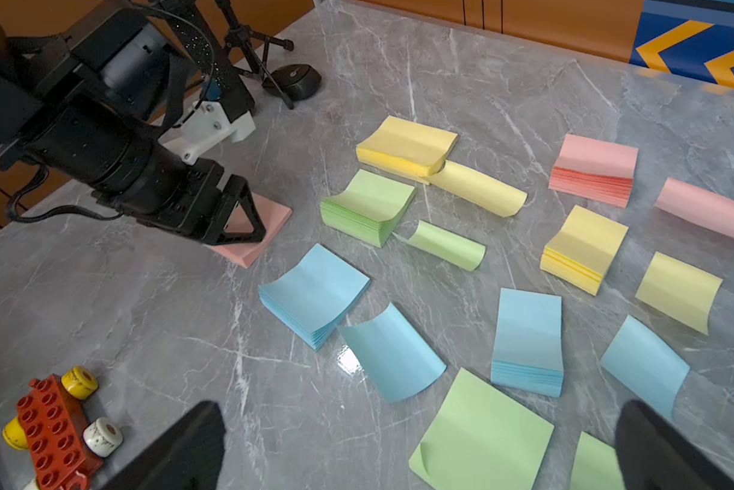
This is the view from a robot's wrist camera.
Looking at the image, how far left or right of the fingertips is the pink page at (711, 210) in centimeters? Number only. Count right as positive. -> +26.9
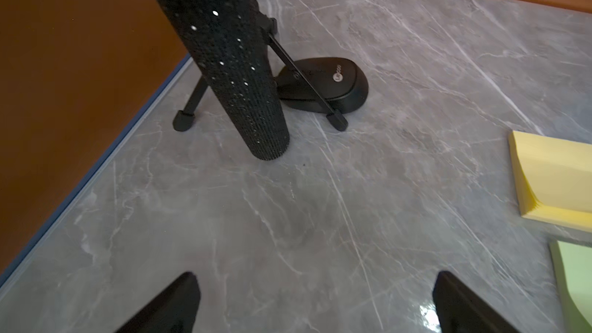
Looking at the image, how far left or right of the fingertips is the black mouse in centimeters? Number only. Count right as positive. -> +1.6
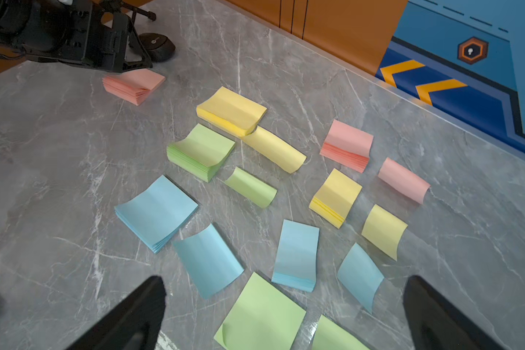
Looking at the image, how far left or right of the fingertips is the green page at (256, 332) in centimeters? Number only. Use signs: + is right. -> -3.3
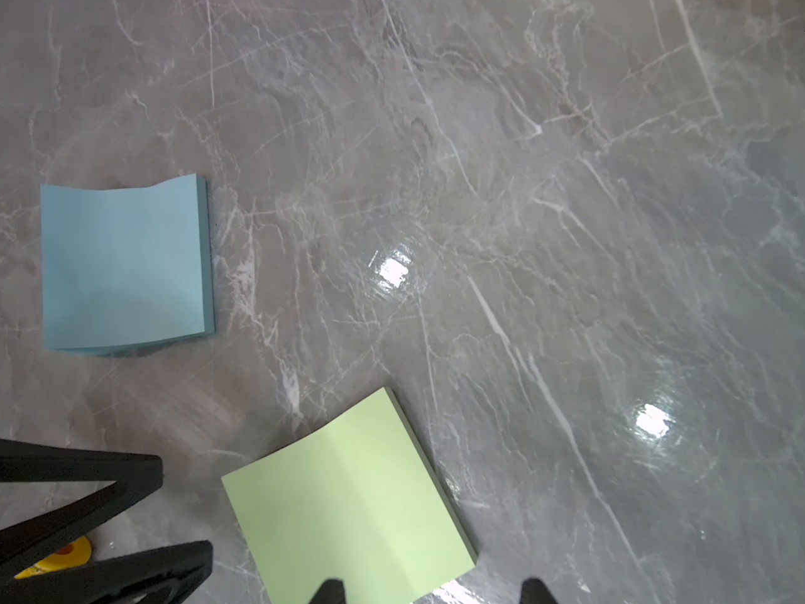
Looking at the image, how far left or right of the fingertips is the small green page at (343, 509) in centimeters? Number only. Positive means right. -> -4.0
